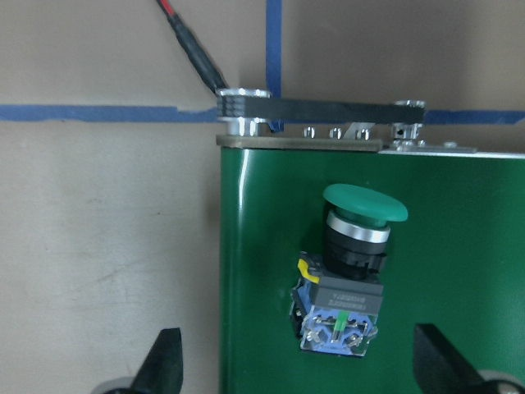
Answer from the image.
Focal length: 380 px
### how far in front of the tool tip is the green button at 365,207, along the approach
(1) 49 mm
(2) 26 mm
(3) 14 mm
2

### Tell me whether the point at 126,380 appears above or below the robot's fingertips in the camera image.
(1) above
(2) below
2

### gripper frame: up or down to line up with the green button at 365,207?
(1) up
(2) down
1

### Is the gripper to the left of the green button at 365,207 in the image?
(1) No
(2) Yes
2

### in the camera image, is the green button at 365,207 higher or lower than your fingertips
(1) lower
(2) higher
2

